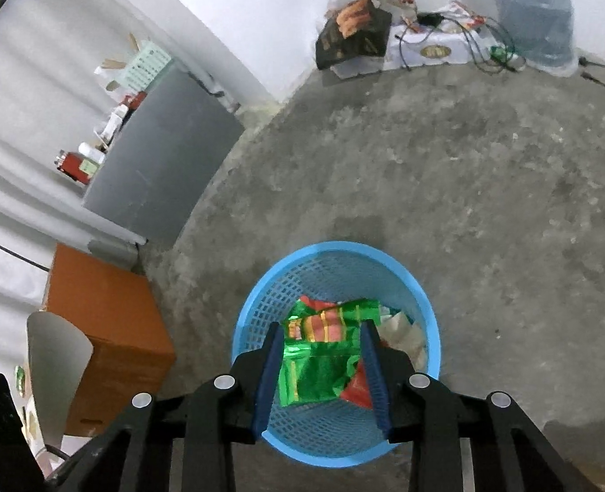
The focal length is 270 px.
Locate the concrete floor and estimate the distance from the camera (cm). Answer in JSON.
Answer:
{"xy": [493, 192], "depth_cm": 42.5}

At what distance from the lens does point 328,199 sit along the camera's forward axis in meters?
0.653

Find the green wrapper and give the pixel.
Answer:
[315,366]

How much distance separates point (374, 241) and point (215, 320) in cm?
45.9

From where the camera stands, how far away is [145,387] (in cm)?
64.7

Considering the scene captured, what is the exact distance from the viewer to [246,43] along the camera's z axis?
2.538 feet

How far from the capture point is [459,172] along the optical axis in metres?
0.485

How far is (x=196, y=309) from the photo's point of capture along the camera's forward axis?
2.528ft

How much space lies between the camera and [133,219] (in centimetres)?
82.8

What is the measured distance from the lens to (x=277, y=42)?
0.841 meters

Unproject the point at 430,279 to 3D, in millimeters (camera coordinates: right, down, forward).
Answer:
(219, 56, 440)

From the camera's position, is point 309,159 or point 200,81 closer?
point 309,159

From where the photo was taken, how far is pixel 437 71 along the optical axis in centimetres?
63.5

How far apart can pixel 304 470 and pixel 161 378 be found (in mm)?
515

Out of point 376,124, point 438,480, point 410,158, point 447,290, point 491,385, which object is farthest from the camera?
point 376,124

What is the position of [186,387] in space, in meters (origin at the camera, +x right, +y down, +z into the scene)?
(-0.336, 0.393, 0.662)

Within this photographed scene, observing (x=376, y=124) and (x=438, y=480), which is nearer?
(x=438, y=480)

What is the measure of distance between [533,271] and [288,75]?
1015mm

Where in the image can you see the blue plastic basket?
(338, 277)

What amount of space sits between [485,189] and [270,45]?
0.882m
